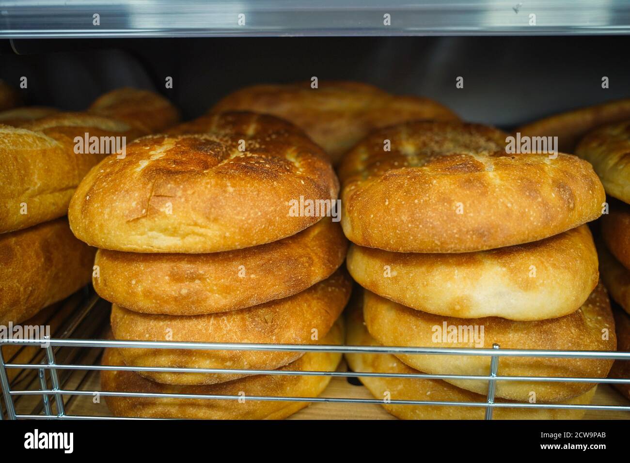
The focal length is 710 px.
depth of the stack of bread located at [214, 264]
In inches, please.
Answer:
The depth is 22.7 in.
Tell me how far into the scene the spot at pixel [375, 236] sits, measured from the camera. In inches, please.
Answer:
That's 22.7 in.
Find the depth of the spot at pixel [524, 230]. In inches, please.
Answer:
Roughly 21.4 in from the viewpoint.
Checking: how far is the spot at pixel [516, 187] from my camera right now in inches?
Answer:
Somewhere near 21.7 in.
